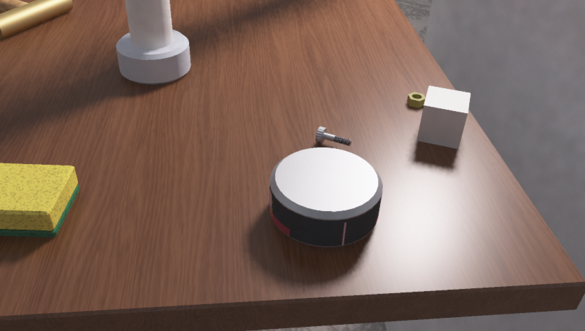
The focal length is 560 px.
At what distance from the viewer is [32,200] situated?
0.402m

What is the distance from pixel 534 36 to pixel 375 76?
0.230 metres

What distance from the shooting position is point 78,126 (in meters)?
0.524

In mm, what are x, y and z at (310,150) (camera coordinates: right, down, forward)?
(15, -12, 445)

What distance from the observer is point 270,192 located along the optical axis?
415mm

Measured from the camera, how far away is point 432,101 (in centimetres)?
50.7

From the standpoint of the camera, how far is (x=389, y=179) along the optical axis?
0.476 m

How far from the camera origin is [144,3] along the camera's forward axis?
55.2 centimetres

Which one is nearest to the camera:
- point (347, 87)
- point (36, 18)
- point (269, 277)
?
point (269, 277)

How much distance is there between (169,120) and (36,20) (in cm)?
28.5

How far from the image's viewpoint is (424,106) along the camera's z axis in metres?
0.502

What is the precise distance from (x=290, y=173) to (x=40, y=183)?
0.612ft

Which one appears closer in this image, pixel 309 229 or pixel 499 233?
pixel 309 229

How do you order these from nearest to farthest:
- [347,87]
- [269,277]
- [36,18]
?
[269,277] → [347,87] → [36,18]

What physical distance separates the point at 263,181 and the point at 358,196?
9.8 centimetres

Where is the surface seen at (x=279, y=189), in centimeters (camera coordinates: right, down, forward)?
(-0.9, 1.8, 40.4)

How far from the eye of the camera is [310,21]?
74.5 centimetres

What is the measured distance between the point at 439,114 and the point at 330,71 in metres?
0.168

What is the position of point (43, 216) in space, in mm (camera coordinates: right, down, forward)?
(-175, 36, 393)

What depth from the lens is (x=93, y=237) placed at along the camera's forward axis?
408 millimetres

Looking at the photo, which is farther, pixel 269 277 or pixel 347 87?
pixel 347 87

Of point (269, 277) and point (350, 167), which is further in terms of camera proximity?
point (350, 167)

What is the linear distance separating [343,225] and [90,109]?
29.7cm
